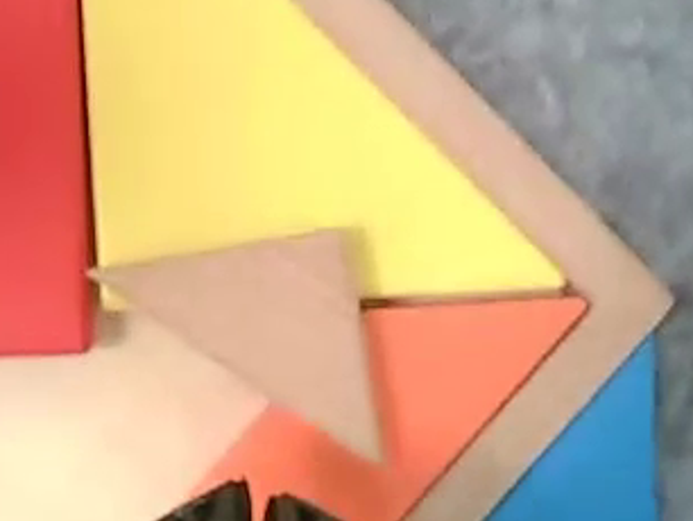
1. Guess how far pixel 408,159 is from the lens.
~150 millimeters
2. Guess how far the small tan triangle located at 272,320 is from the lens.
~146 millimeters
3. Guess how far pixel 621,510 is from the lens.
~159 millimeters
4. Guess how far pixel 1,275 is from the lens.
~138 millimeters
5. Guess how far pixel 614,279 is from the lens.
~156 millimeters
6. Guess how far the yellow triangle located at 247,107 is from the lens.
~145 millimeters
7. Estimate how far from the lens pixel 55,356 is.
~147 millimeters
